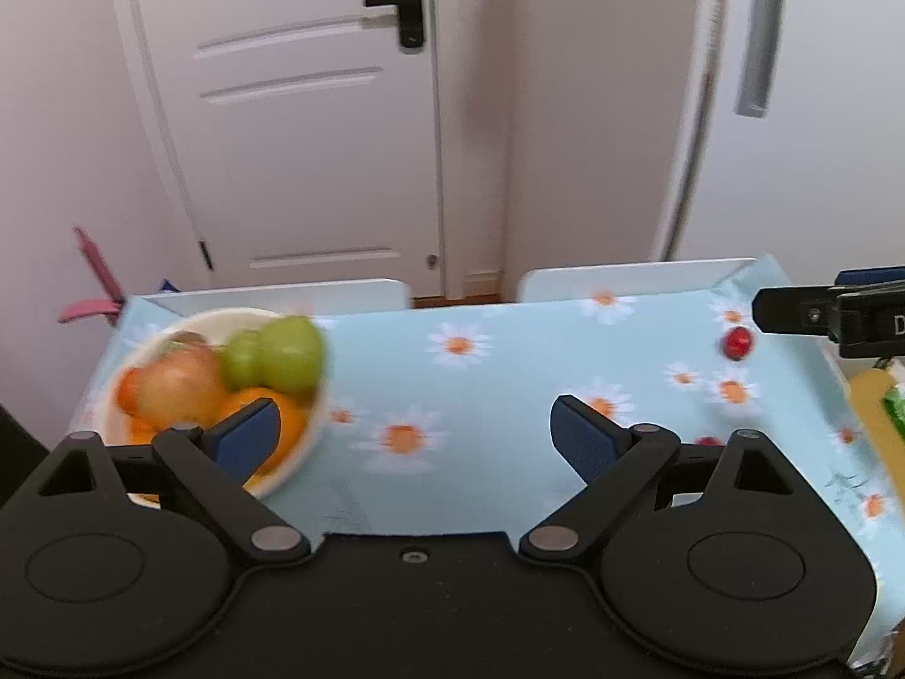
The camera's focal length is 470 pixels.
If an object sitting exactly at the photo's centre swapped places with the green apple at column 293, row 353, which way would that object move, right or left? Answer: left
If the green apple were slid straight up to the top edge of the photo, would it still be in the right half? Answer: no
